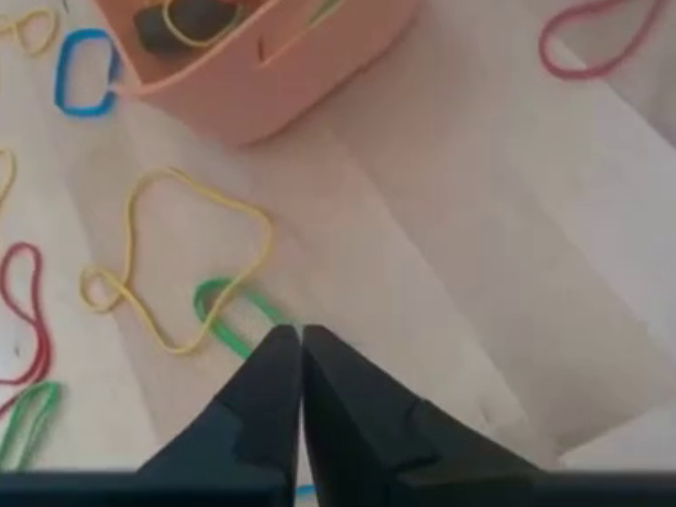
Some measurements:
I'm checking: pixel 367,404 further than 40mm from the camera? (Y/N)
Y
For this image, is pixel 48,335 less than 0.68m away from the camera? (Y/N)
Y
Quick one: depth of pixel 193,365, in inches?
10.1in
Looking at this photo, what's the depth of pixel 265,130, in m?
0.265m
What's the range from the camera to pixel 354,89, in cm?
27.3cm
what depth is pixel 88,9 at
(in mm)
353mm
